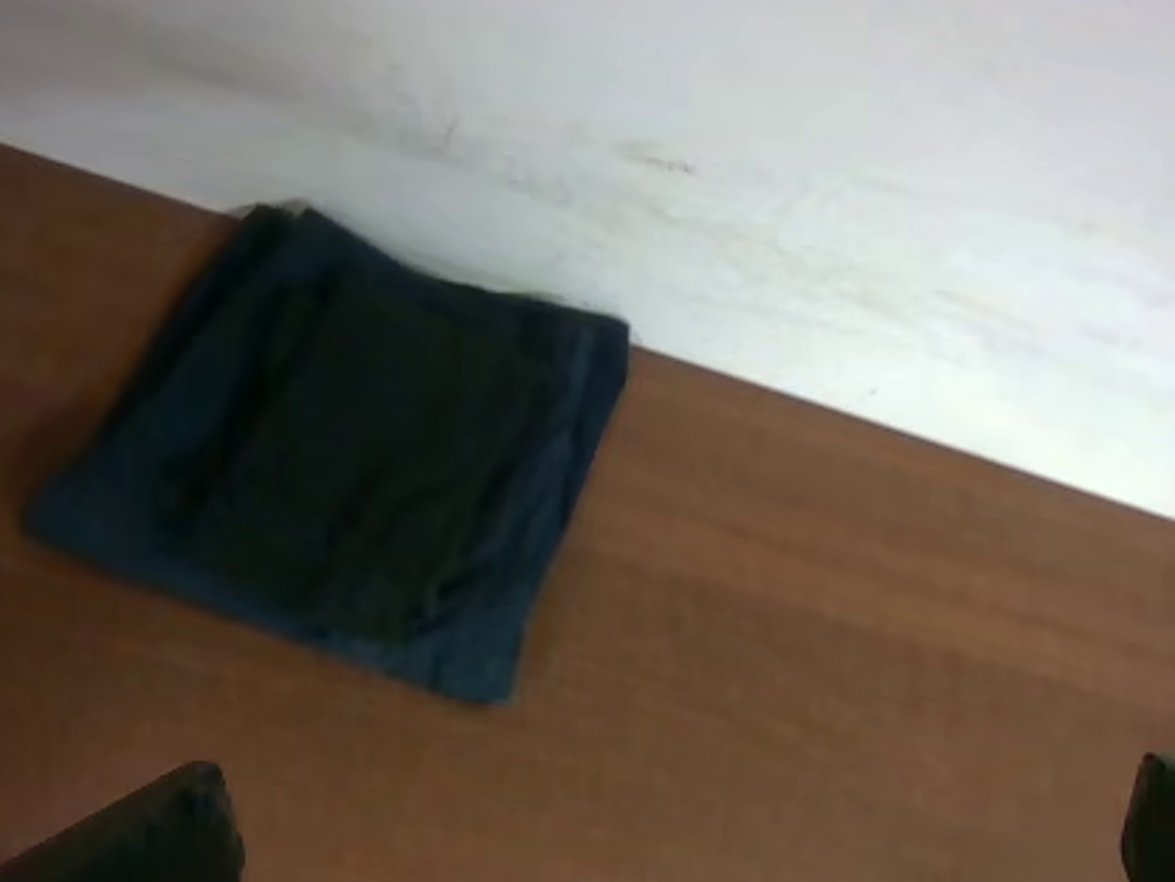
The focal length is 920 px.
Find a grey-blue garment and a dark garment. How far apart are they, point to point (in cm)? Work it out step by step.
Grey-blue garment: at (108, 514), depth ≈ 46.3 cm
Dark garment: at (328, 477), depth ≈ 48.9 cm
Offset in the image plane ≈ 10.5 cm
Depth offset = 48.9 − 46.3 = 2.6 cm
Distance = √(offset in the image plane² + depth offset²) = √(10.5² + 2.6²) = 10.8 cm
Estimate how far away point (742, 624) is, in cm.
56.9
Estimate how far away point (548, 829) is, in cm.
49.4
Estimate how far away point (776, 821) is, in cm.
52.7
